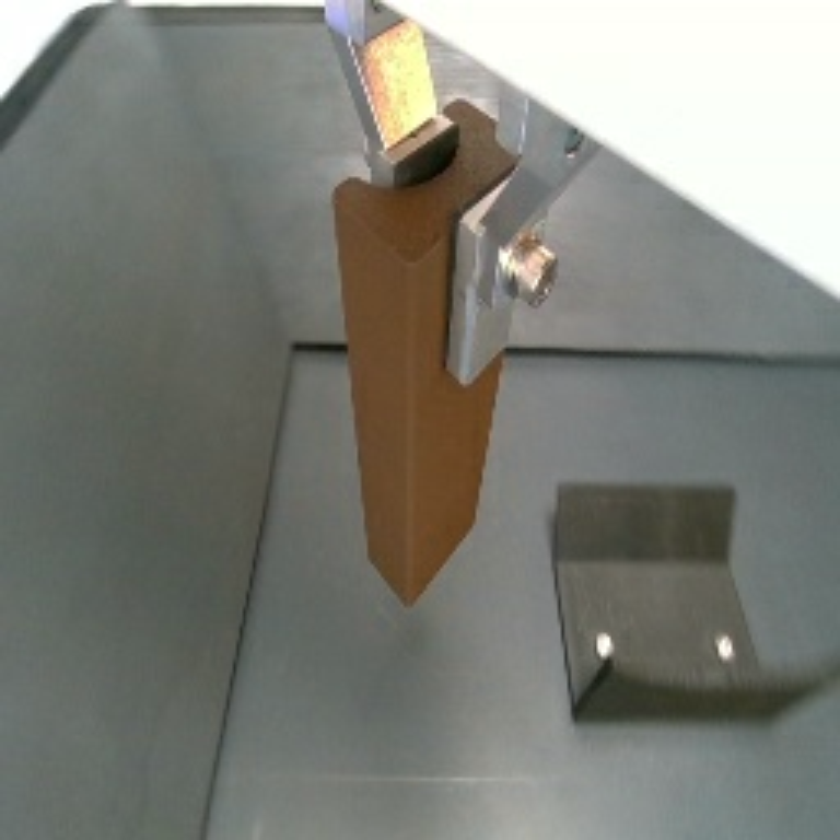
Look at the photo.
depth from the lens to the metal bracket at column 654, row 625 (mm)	328
